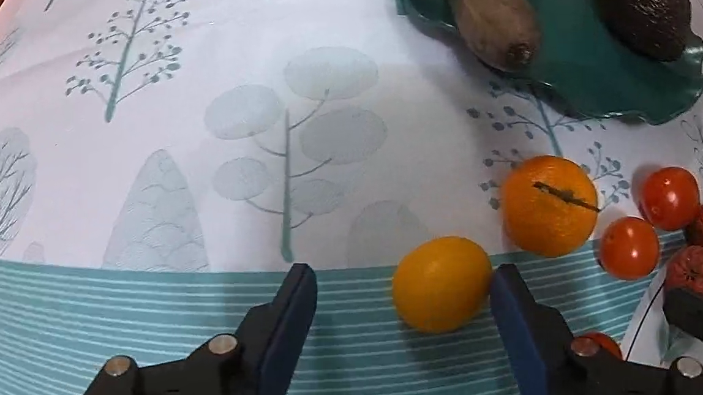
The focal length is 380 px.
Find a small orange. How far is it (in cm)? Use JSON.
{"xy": [440, 283], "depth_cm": 11.2}
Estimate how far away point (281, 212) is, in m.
0.142
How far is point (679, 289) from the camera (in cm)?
12.3
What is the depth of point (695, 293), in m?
0.117
